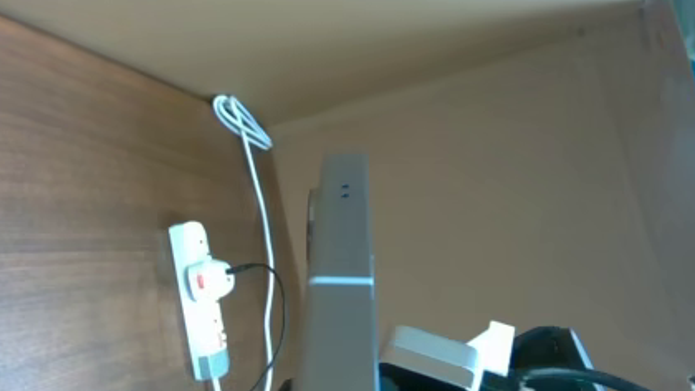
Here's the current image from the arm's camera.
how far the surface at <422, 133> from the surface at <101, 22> Between the surface at <422, 133> and the surface at <101, 22>, the distance is 24.4 in.
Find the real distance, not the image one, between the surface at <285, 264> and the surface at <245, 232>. The surface at <285, 264> and the surface at <245, 232> sit about 6.0 in from each other.
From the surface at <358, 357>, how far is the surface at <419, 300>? The surface at <419, 300> lies at a distance from the surface at <358, 357> of about 38.3 in.
